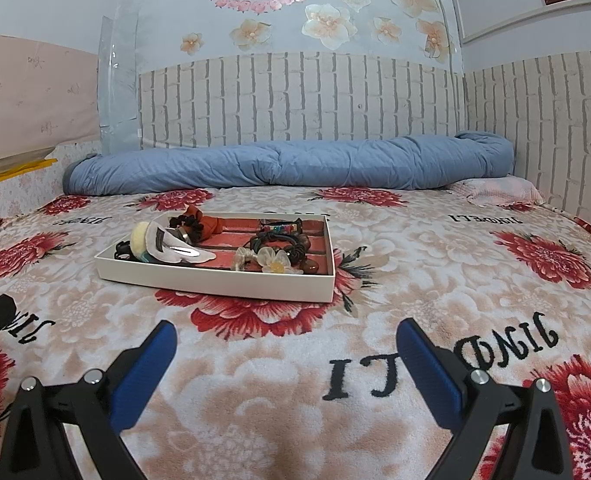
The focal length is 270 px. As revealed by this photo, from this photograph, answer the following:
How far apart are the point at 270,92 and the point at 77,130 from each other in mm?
1009

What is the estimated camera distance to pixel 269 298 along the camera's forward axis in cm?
29.6

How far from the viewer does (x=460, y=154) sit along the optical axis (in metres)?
0.827

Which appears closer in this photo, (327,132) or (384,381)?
(384,381)

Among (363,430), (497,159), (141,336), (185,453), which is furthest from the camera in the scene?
(497,159)

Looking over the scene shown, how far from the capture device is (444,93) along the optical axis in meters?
1.146

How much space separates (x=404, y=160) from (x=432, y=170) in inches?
4.41

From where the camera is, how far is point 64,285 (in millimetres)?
282

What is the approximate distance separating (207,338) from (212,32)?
4.775 ft

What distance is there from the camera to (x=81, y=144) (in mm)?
964

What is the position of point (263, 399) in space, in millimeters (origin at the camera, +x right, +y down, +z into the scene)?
(-22, 117, 171)

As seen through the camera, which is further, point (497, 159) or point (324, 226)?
point (497, 159)

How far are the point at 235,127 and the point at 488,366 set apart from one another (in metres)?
1.344

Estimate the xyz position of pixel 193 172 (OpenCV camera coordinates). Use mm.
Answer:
(-363, -241, 883)

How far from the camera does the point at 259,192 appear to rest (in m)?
0.827

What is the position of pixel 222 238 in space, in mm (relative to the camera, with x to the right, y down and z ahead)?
(-130, -3, 467)

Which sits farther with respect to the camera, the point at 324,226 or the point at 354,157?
the point at 354,157

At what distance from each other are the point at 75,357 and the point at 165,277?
15.0 cm

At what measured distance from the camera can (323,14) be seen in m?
1.004

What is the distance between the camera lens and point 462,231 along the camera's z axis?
19.71 inches

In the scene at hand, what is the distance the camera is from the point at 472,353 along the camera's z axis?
0.637ft

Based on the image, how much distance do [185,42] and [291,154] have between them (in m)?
0.935

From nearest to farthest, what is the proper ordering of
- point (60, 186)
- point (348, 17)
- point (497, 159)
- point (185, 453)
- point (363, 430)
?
point (185, 453) < point (363, 430) < point (497, 159) < point (60, 186) < point (348, 17)
